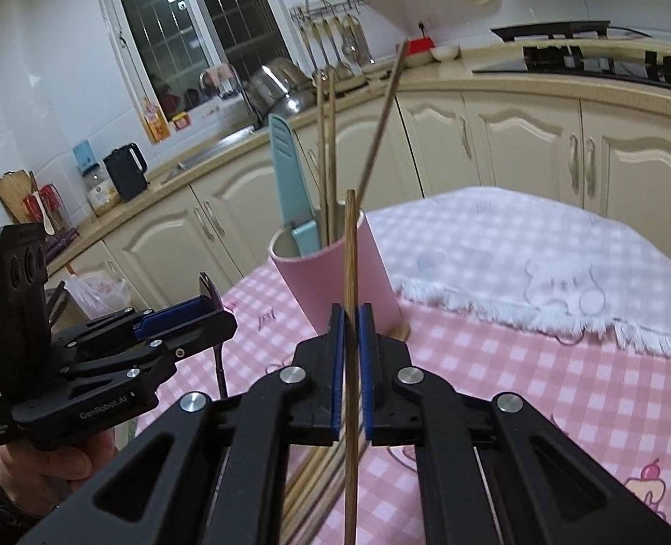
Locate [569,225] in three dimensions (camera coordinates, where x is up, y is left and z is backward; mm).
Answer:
(43, -253, -277)

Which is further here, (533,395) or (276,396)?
(533,395)

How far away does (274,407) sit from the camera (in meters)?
0.07

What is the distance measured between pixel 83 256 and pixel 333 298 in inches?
49.33

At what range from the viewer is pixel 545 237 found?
28.2 centimetres

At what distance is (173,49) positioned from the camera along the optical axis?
1.24 meters

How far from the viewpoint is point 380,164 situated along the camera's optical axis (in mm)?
1243

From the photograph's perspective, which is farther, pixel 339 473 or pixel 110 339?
pixel 339 473

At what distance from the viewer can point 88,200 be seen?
125.3 centimetres

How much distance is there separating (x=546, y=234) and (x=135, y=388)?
36.4 cm

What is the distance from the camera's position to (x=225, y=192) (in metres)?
1.09

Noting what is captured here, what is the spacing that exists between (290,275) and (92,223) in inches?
59.78

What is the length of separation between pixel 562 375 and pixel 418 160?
1207 millimetres

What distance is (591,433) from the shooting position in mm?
136

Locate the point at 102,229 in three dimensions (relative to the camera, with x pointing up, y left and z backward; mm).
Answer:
(131, 887, -976)

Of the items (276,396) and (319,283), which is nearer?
(276,396)

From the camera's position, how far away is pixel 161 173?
139.1 cm
